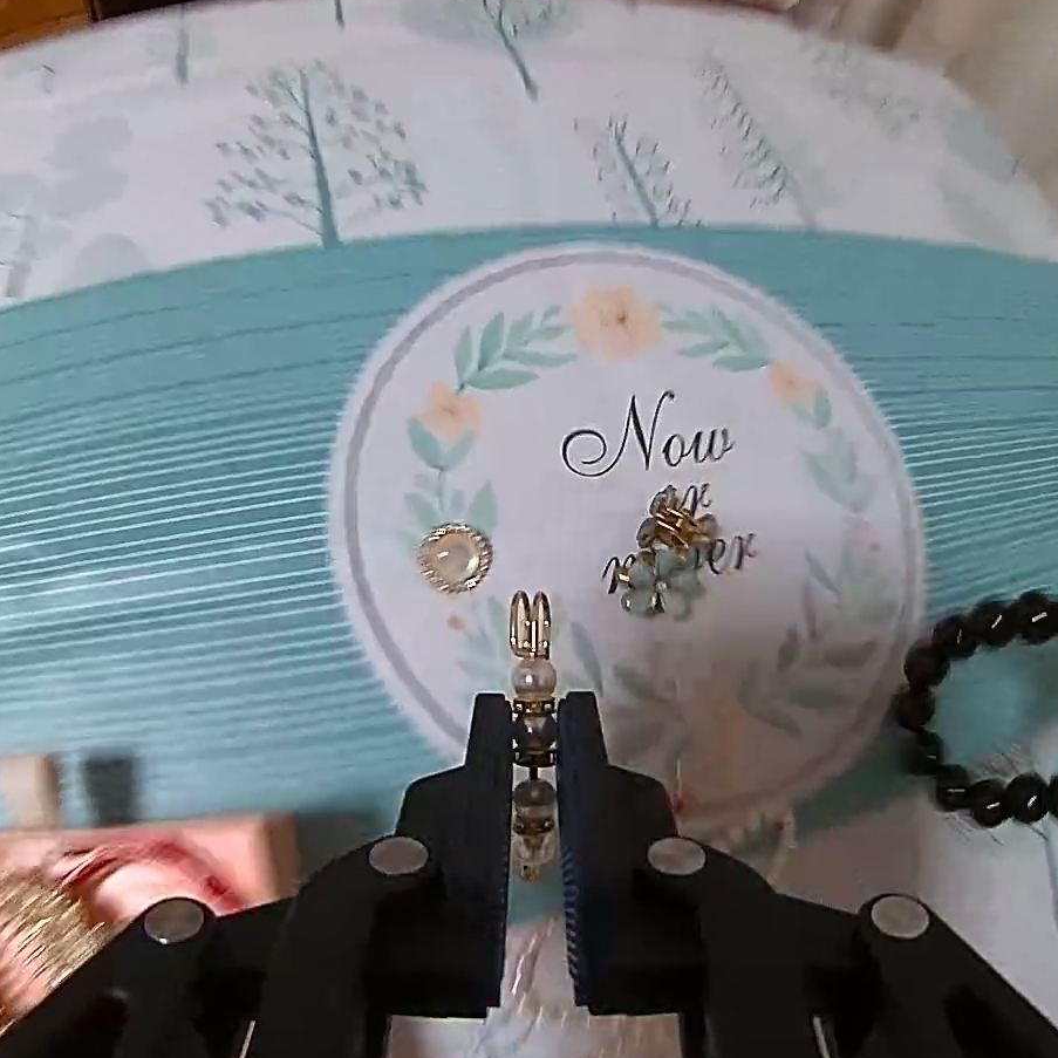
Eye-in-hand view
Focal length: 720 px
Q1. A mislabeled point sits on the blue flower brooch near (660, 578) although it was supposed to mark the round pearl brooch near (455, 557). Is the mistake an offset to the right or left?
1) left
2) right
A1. 2

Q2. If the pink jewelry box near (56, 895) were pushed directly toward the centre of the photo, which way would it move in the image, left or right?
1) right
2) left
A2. 1

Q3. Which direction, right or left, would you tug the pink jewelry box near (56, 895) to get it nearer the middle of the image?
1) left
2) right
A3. 2

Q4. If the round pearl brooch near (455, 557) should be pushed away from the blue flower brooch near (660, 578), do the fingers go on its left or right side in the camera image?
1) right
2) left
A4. 1

